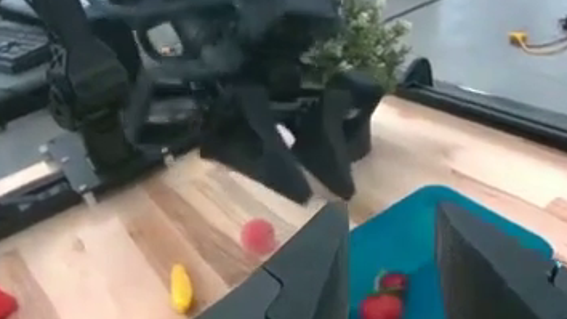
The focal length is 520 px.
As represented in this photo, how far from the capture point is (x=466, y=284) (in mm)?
82

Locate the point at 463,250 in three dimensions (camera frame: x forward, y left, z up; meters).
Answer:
(0.083, -0.029, -0.015)

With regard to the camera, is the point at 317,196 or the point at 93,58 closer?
the point at 317,196

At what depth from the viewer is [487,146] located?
582 millimetres

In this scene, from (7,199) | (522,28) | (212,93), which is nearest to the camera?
(212,93)

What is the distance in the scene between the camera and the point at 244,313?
0.063 metres

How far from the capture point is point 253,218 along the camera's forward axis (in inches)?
22.54

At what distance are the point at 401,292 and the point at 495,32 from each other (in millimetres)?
3320

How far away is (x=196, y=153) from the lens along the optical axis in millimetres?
738

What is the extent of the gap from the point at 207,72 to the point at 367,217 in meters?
0.275

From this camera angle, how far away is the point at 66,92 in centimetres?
63.9

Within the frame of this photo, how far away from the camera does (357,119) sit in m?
0.589

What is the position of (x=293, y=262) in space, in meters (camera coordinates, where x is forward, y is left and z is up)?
(0.077, -0.002, -0.015)

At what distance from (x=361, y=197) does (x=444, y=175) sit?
3.73 inches

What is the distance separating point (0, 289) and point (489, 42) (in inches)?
126.19

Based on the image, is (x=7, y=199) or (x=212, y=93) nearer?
(x=212, y=93)

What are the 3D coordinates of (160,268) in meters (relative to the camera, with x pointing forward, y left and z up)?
(0.538, 0.119, -0.107)

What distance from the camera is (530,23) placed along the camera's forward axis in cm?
329.6

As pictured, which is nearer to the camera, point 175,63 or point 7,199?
point 175,63

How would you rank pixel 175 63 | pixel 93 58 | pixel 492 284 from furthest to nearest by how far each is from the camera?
pixel 93 58
pixel 175 63
pixel 492 284

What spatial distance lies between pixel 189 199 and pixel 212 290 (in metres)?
0.170

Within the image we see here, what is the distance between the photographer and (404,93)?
73.6 cm

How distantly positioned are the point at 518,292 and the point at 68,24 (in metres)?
0.621
